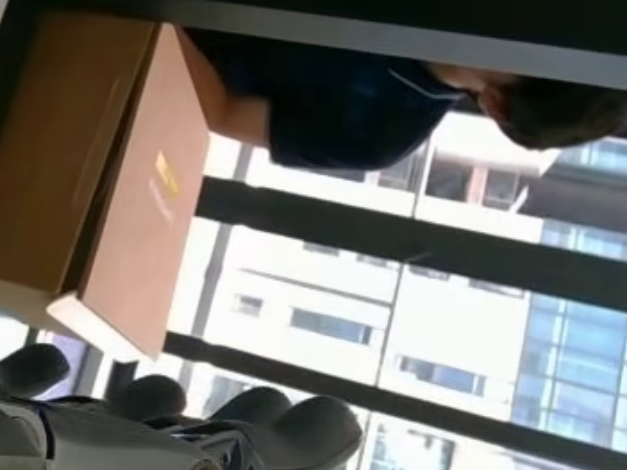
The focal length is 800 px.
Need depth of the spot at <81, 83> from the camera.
50.7 centimeters

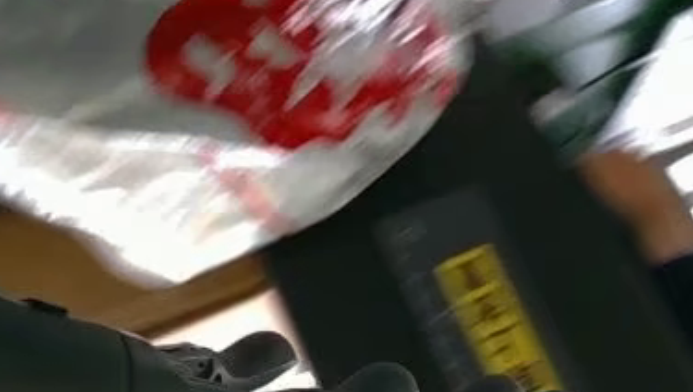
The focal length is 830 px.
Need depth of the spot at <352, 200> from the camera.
35.7 centimeters

